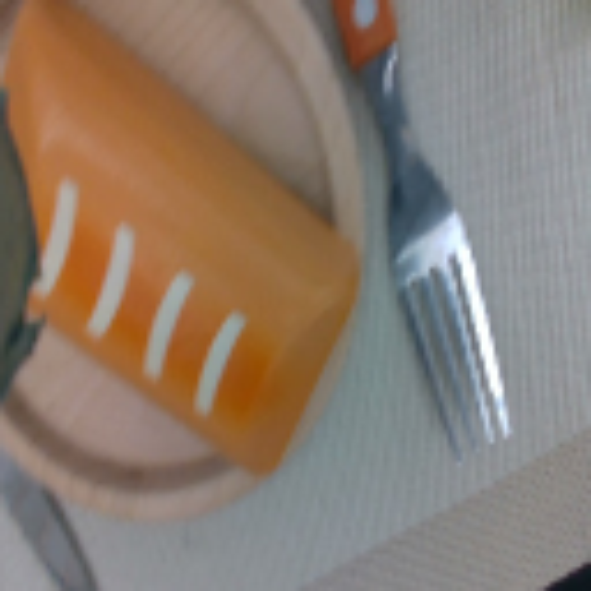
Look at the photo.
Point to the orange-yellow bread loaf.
(173, 256)
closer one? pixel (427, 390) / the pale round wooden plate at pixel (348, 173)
pale round wooden plate at pixel (348, 173)
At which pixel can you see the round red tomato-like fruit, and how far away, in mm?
Not found.
